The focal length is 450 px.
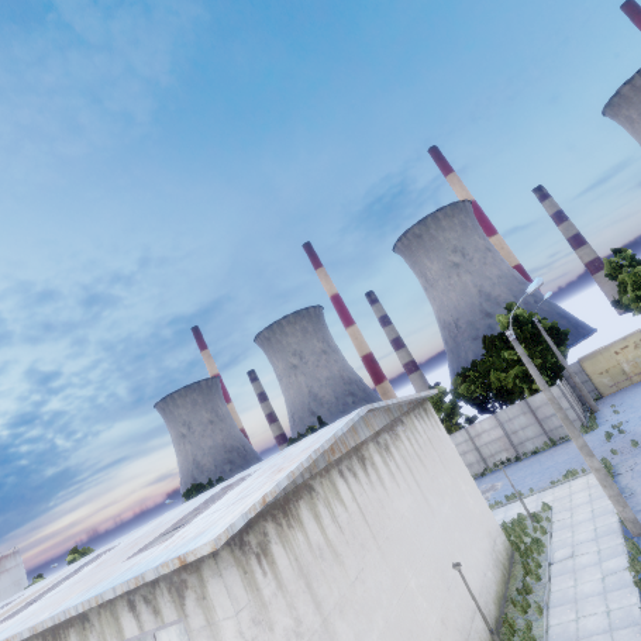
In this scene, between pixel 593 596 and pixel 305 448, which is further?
pixel 593 596

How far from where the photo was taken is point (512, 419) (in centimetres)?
3759

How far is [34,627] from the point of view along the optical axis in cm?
1142

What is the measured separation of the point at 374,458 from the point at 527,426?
84.5 ft

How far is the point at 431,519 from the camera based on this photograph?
17.3 meters

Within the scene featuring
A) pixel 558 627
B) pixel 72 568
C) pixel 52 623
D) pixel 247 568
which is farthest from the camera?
pixel 72 568

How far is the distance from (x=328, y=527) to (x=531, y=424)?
29723 millimetres

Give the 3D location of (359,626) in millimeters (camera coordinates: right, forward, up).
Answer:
(962, 11530, -7363)

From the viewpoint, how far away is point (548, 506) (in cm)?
2413

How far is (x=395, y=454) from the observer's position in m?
17.6

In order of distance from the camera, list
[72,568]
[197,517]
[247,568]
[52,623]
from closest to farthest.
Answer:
[247,568]
[52,623]
[197,517]
[72,568]

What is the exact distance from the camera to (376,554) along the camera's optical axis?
1353cm

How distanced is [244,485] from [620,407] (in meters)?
33.6

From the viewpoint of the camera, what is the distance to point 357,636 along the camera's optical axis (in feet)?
37.0

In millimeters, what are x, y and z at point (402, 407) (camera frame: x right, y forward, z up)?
(3665, 20515, -3877)

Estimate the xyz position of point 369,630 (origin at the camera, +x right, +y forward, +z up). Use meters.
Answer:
(1.22, 11.73, -7.59)

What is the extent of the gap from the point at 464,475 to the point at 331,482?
1112 centimetres

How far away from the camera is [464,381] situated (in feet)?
141

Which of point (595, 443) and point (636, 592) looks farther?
point (595, 443)

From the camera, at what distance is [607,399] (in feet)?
132

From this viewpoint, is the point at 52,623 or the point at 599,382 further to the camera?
the point at 599,382

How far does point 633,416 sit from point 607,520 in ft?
49.7

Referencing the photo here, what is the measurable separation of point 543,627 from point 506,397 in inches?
1063
